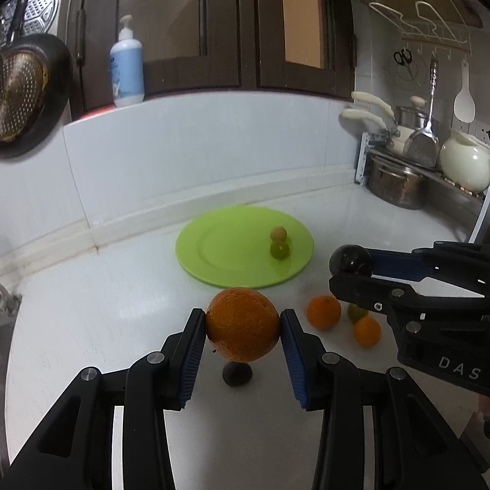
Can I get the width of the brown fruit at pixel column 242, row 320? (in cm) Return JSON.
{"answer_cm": 3.5}
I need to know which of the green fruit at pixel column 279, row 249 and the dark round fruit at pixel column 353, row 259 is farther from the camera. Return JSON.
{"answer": "green fruit"}
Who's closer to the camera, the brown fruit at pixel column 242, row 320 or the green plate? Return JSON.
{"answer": "brown fruit"}
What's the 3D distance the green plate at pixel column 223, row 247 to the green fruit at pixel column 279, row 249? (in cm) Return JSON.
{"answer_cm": 9.3}
